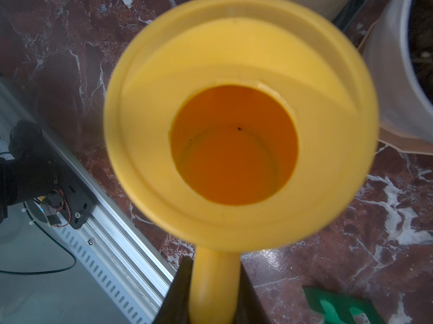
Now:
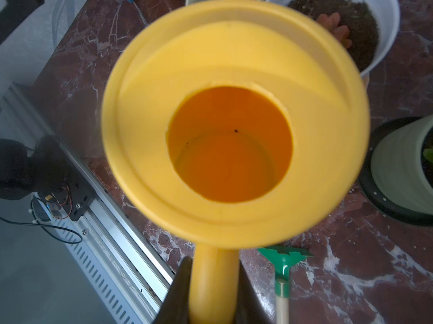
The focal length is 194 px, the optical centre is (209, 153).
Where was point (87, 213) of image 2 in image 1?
[90, 220]
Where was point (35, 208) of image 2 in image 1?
[30, 207]
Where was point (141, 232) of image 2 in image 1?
[158, 251]
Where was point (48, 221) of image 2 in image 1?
[47, 223]
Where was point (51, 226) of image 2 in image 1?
[51, 228]
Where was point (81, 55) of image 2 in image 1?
out of view
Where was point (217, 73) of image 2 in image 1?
moved
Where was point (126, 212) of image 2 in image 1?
[137, 226]
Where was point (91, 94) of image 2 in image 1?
[70, 63]
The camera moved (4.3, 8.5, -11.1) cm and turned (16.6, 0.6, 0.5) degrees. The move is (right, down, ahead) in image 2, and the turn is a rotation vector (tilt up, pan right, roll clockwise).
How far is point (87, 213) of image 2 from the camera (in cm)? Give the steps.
In image 1: (90, 220)
Lens distortion: small, but non-square pixels can throw off triangulation
Depth by eye ≈ 39.7 cm
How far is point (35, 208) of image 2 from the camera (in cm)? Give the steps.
In image 1: (30, 207)
Lens distortion: small
With the camera's turn undone = (30, 207) rotated by (-16.6, -0.6, -0.5) degrees = (1, 278)
Disparity in y = 278 - 208 = 70 px
Pixels from centre = 278 - 153 = 125 px
Depth = (focal length * move down - pixels from centre * move ahead) / disparity = (194 * 8.5 - 125 * (-11.1)) / 70 = (1649 - (-1387.5)) / 70 = 3036.5 / 70 = 43.4 cm
